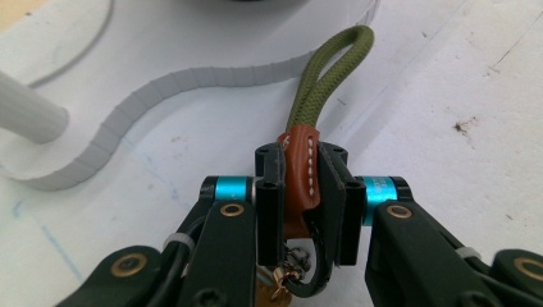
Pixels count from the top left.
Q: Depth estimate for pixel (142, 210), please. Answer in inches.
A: 5.2
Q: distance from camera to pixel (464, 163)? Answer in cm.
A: 12.8
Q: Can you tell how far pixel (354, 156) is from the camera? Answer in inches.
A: 5.2
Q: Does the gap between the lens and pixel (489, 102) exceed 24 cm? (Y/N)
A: N
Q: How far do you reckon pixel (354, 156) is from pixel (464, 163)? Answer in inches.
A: 2.0
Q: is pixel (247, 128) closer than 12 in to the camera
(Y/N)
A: Y
